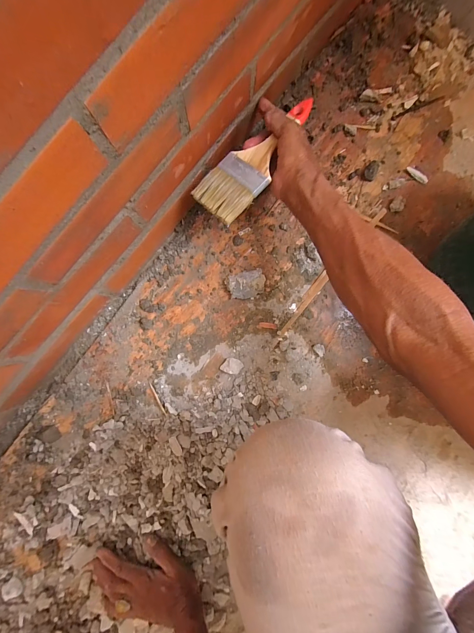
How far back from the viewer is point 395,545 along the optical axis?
16.5 cm

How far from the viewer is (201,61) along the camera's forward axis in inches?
10.54

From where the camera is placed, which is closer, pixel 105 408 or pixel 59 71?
pixel 59 71

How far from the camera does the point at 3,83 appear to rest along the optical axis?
15.6cm

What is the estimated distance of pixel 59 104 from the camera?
189 mm

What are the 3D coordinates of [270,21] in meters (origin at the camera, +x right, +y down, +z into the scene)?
(0.039, -0.336, 0.316)

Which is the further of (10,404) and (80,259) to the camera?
(10,404)

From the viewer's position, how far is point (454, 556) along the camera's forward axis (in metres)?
0.460

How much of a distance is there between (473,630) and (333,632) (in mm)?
241

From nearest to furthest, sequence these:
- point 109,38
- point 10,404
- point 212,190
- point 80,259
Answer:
point 109,38 < point 80,259 < point 212,190 < point 10,404

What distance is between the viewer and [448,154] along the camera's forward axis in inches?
18.74

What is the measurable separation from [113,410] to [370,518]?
1.393ft

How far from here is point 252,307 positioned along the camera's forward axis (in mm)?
473

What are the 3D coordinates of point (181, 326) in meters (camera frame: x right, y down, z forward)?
(-0.094, 0.017, 0.471)

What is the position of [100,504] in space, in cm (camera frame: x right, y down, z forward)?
(-22.2, 30.5, 45.1)

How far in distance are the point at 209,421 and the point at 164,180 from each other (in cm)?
36.4

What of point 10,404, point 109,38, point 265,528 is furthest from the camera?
point 10,404

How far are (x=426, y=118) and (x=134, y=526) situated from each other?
2.753 ft

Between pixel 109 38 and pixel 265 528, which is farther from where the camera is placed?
pixel 109 38

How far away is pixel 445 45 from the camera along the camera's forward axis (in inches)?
18.63

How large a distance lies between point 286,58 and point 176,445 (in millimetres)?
612

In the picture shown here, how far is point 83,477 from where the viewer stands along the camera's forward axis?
0.459 meters

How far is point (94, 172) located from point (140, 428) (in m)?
0.378
